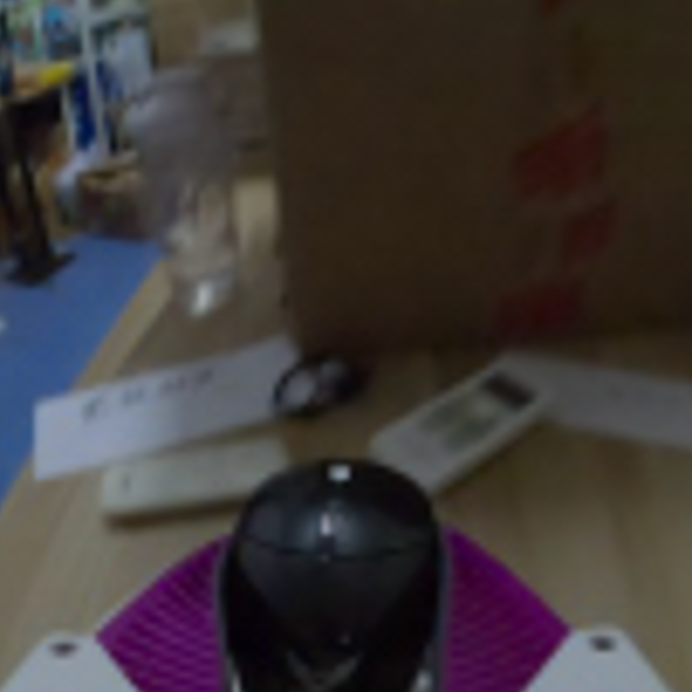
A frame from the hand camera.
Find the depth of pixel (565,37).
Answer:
Around 13.3 inches
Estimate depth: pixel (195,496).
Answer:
Around 13.8 inches
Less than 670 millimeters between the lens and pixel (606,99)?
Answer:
Yes
